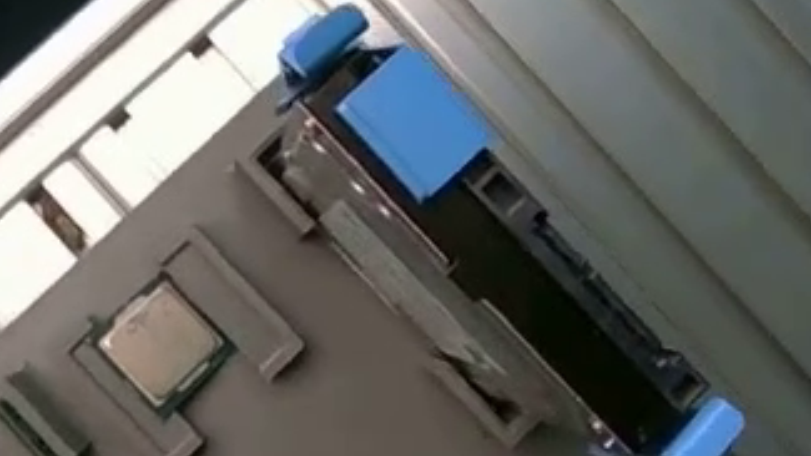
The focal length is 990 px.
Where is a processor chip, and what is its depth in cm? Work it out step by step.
Position in the image: (160, 342)
Opposite edges: (123, 307), (199, 383)
Apparent size = sqrt((199 - 123)^2 + (383 - 307)^2) = 107 px
Physical size ≈ 3.6 cm
Depth = focal length * physical size / apparent size = 990 * 3.6 / 107 = 33.3 cm
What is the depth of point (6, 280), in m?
0.351
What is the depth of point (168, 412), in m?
0.332
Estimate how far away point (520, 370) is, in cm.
22.3
